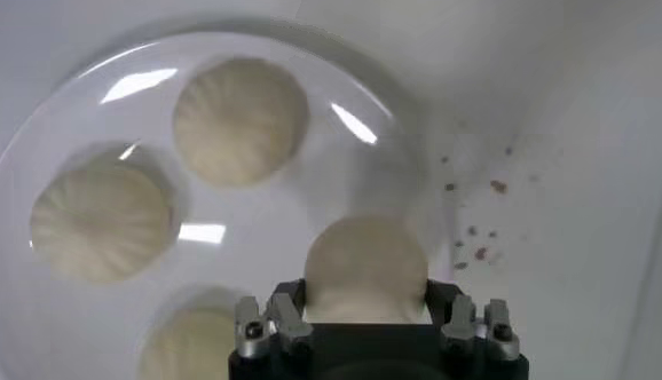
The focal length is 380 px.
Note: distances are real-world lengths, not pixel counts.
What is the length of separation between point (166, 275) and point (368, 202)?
16.0 centimetres

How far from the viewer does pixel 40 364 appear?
0.893 feet

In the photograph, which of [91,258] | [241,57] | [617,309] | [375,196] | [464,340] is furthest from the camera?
[617,309]

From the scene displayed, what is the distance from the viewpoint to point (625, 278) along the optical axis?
309 millimetres

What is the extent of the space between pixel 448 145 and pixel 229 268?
194 millimetres

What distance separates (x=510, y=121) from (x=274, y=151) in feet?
0.620

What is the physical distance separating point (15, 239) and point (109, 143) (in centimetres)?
9.0

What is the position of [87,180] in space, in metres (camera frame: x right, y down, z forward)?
(-0.150, -0.006, 0.238)

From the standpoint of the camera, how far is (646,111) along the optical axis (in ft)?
0.987

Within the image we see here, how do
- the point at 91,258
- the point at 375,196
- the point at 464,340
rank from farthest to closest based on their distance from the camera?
the point at 375,196
the point at 91,258
the point at 464,340

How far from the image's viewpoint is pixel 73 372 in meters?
0.277

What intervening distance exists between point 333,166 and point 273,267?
8.9 centimetres

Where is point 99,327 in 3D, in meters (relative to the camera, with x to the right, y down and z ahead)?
(-0.171, 0.102, 0.280)

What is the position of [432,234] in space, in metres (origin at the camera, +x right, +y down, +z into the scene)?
(0.076, 0.033, 0.277)

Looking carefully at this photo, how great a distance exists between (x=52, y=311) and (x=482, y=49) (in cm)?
37.4

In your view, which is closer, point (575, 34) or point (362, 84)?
point (362, 84)

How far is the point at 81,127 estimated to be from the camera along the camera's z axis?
257mm

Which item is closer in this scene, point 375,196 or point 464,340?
point 464,340

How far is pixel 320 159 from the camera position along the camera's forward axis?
0.279m

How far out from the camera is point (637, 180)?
30.4cm

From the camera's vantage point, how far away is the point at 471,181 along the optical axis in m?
0.297

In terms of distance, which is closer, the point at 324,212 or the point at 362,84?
the point at 362,84

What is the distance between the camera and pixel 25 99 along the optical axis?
10.68 inches
